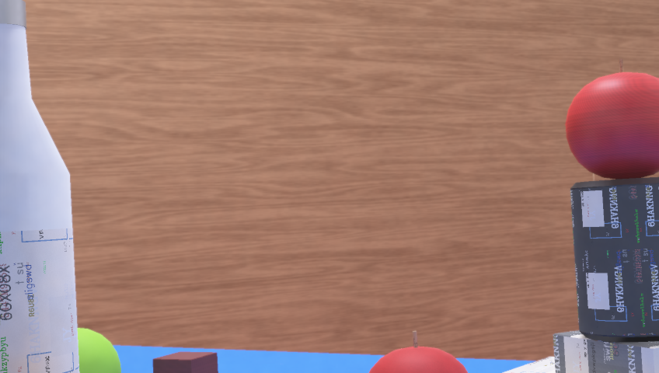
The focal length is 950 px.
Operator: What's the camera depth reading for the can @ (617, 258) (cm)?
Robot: 63.8 cm
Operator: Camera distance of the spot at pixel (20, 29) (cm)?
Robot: 62.0 cm
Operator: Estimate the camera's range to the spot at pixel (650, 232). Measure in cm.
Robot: 63.4 cm
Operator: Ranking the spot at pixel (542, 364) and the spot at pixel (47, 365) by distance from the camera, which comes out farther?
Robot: the spot at pixel (542, 364)
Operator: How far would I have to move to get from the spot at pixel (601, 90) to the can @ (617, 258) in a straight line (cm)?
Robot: 11.5 cm
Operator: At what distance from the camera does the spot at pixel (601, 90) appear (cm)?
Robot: 65.0 cm
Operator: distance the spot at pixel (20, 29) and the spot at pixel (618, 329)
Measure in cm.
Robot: 44.4 cm
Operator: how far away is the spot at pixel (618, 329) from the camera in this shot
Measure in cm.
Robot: 63.8 cm
